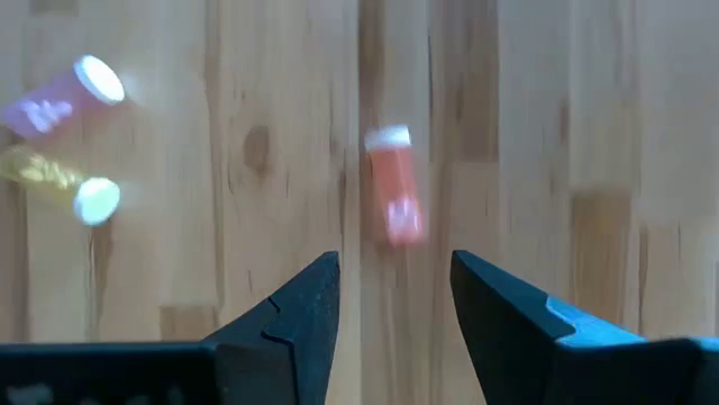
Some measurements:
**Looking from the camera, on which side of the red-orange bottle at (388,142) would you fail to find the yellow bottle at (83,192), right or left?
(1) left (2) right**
2

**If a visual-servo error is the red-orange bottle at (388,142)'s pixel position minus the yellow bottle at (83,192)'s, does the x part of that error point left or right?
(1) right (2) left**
1

